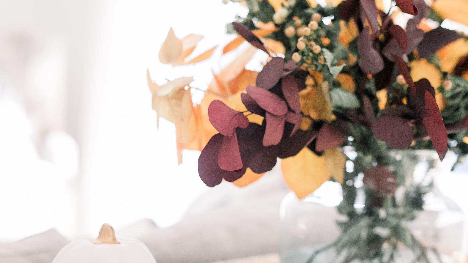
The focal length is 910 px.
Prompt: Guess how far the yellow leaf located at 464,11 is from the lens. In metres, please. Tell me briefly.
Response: Maybe 0.920 m.

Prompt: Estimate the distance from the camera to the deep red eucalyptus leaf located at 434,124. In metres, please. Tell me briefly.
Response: Roughly 0.799 m from the viewpoint.

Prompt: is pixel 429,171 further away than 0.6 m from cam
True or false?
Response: true

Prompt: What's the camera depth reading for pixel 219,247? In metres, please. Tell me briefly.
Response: Maybe 1.245 m.

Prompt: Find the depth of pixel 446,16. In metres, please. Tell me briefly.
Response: Close to 0.929 m.

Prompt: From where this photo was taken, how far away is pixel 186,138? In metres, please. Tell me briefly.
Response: Close to 0.861 m.

